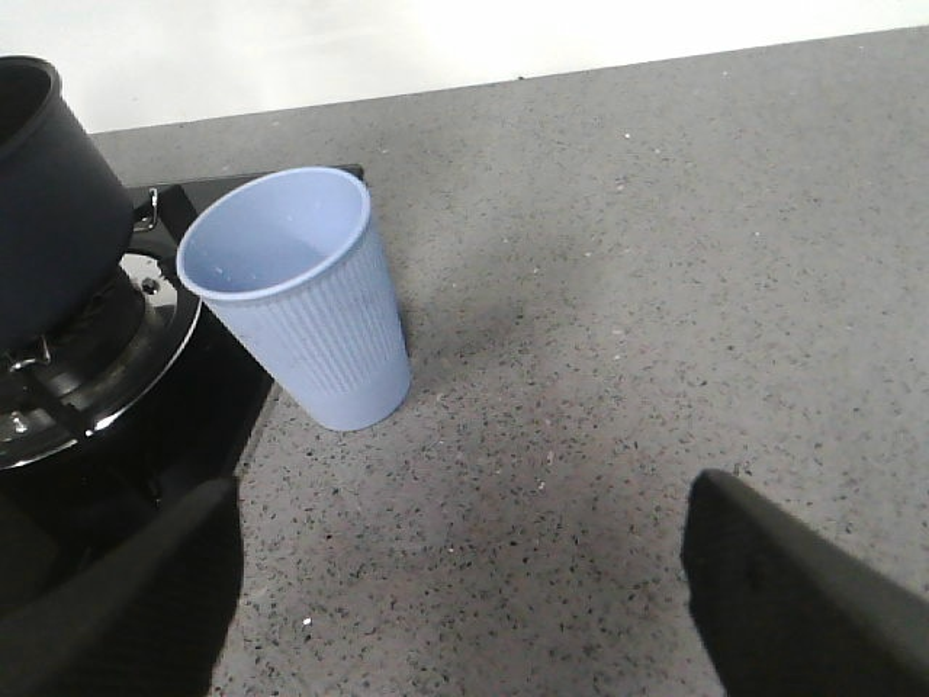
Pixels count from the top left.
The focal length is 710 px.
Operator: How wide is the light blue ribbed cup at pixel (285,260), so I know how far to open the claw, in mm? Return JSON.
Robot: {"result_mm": 71}
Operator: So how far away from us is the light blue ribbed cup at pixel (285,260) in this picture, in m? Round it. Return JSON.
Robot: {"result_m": 0.34}
